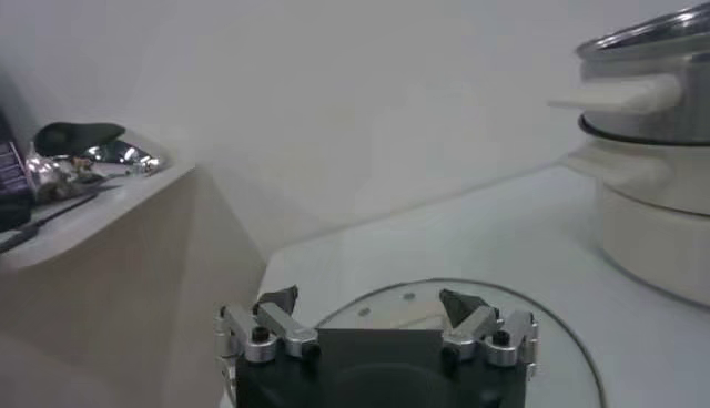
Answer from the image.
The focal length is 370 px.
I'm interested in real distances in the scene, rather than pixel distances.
Q: Please compute the straight-line distance between the spot at pixel (373, 207) and the spot at pixel (641, 70).
A: 449 mm
Q: How far back from the lens is the spot at pixel (624, 101)?
A: 256 mm
Q: Tell me how far into the scene the spot at pixel (416, 240) sits, measured from the camera.
A: 554 mm
Q: What is the distance between the spot at pixel (611, 234) and the spot at pixel (624, 101), measured point to point?
A: 162 mm
Q: Distance of the spot at pixel (38, 144) from camera < 1000 mm? Return a boolean.
A: true
Q: Report the depth value at the spot at pixel (373, 207).
A: 662 mm
